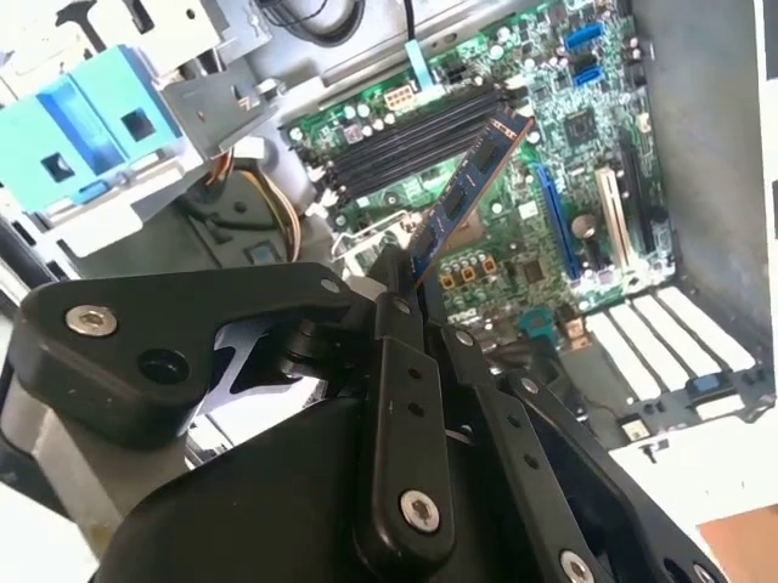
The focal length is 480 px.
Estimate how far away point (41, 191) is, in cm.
21.2
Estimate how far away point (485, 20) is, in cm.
32.4
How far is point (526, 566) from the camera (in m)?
0.064
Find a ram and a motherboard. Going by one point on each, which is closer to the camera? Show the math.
Ram: pixel (468, 201), depth ≈ 13.6 cm
Motherboard: pixel (571, 146), depth ≈ 35.4 cm
Compare the depths: 13.6 < 35.4
Closer to the camera: ram
